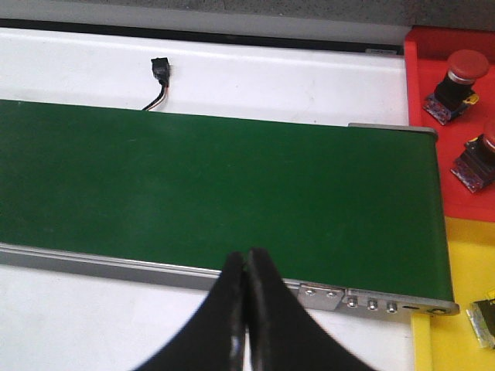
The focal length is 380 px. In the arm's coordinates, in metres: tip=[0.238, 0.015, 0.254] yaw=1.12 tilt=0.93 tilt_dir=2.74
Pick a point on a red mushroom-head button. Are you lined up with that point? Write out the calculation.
Red mushroom-head button: at (468, 65)
Going straight down, the gripper lands at: (272, 360)
Gap right in the image ≈ 0.205 m
Gap up in the image ≈ 0.258 m
Image right, in the arm's axes = (cos(yaw), sin(yaw)) = (cos(1.12), sin(1.12)) = (0.436, 0.900)
Image up, in the arm's axes = (-sin(yaw), cos(yaw)) = (-0.900, 0.436)
Move = gap right × image right + gap up × image up = 0.205 × (0.436, 0.900) + 0.258 × (-0.900, 0.436) = (-0.143, 0.297) m
New position = tip + move = (0.238, 0.015) + (-0.143, 0.297) = (0.095, 0.312) m
Length of the move = √((-0.143)² + 0.297²) = 0.330 m
Lined up (within 0.02 m)? 0.330 ≥ 0.02, so no
